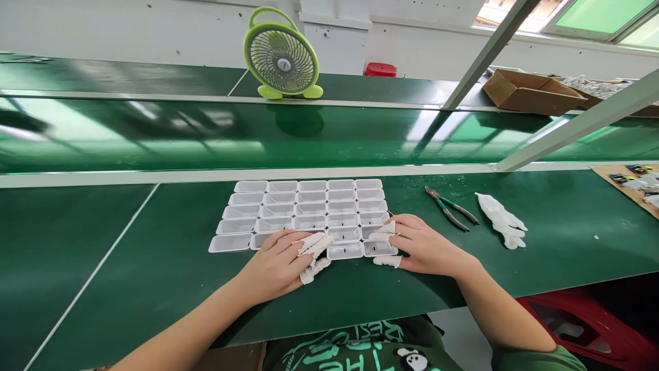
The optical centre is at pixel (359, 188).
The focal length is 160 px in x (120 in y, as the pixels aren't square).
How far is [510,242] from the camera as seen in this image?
13.12 inches

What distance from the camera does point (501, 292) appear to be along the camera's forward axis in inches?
9.28

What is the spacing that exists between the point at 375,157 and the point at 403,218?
0.937ft

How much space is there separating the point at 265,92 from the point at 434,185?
70.2 cm

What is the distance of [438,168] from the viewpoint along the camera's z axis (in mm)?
458

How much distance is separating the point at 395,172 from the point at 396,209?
139mm

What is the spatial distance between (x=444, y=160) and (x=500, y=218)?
0.248 m

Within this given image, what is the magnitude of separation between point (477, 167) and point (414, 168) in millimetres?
200

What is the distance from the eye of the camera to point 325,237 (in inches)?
9.98

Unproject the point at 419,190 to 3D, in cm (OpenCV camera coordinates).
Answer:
(15.2, 0.8, 40.5)

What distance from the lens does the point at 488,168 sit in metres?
0.481

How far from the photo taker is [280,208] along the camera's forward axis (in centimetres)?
33.4

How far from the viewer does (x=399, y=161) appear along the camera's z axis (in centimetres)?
46.8

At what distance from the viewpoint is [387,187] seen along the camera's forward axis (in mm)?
400

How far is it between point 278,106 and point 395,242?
0.788 meters

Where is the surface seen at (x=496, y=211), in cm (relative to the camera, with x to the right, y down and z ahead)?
(30.8, 6.8, 36.1)

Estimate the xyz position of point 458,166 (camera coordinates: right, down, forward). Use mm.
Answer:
(290, -84, 473)

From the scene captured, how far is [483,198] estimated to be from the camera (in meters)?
0.399
